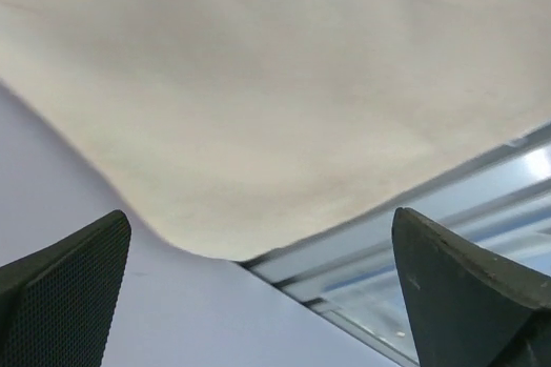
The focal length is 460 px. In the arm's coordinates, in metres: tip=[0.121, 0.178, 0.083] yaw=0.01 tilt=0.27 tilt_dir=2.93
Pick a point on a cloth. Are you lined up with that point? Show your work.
Cloth: pixel (277, 59)
Spot straight below the gripper: (300, 83)
Gap right in the picture ~ -0.011 m
Gap up in the picture ~ 0.010 m
Picture right, in the arm's axes = (cos(yaw), sin(yaw)) = (cos(0.01), sin(0.01)) = (1.000, 0.010)
Picture up, in the arm's axes = (-sin(yaw), cos(yaw)) = (-0.010, 1.000)
Move = gap right * picture right + gap up * picture up = -0.011 * (1.000, 0.010) + 0.010 * (-0.010, 1.000) = (-0.011, 0.010) m
Target = tip + move = (0.121, 0.178) + (-0.011, 0.010) = (0.110, 0.188) m
Distance to move = sqrt((-0.011)**2 + 0.010**2) = 0.015 m
Lined up (within 0.02 m)? 0.015 < 0.02, so yes
